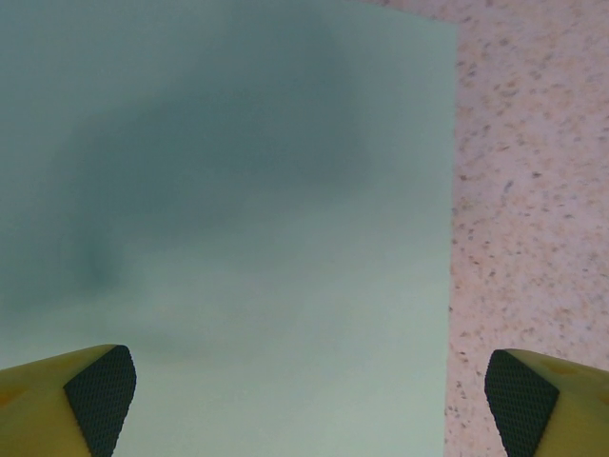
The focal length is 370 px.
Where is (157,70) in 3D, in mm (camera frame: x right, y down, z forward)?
(-47, -50, 116)

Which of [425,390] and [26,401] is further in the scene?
[425,390]

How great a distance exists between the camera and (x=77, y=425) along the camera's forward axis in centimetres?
7.3

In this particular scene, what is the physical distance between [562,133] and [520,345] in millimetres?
104

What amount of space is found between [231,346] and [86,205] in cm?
6.5

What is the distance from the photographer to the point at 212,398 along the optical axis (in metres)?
0.12

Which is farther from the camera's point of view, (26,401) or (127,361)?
(127,361)

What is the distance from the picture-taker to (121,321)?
0.12 meters

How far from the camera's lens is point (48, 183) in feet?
0.35

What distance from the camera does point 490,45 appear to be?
162mm

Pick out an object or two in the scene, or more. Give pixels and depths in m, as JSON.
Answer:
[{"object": "sheet", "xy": [239, 210], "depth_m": 0.127}]

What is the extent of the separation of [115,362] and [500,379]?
9.0cm

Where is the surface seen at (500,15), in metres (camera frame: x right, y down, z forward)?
(0.087, -0.095, 0.164)

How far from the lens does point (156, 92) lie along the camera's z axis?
0.382 feet

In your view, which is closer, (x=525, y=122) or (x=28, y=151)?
(x=28, y=151)

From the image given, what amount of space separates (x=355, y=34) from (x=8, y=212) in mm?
129

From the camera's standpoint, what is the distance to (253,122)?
0.13 meters

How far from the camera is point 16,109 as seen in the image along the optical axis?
104 mm
